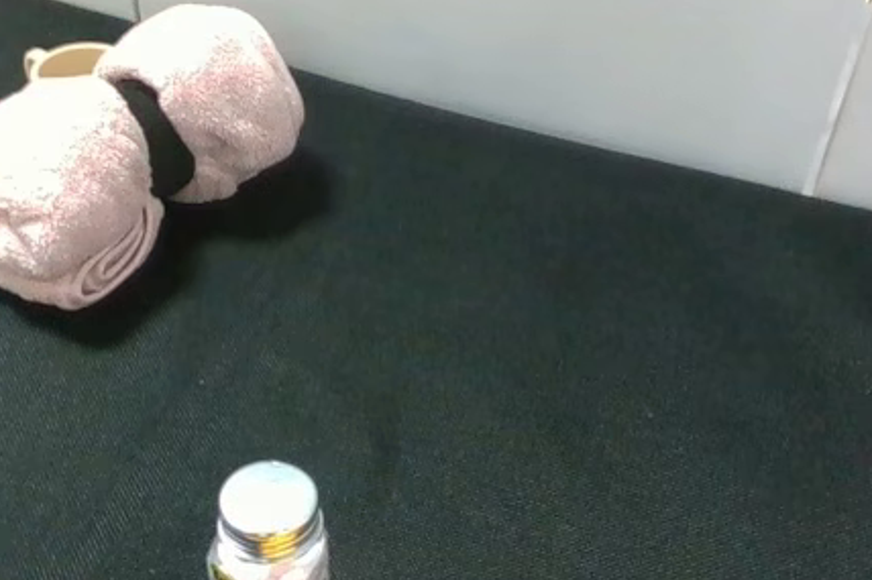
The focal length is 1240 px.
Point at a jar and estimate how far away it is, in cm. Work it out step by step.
Position in the image: (269, 544)
Opposite edges: (210, 577), (327, 577)
Apparent span = 327 − 210 = 117 px
Physical span ≈ 3.7 cm
Depth = focal length × physical span ÷ apparent span = 1240 × 3.7 ÷ 117 = 39.2 cm
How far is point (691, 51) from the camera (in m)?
0.610
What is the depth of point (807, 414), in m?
0.524
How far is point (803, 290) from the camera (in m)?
0.578
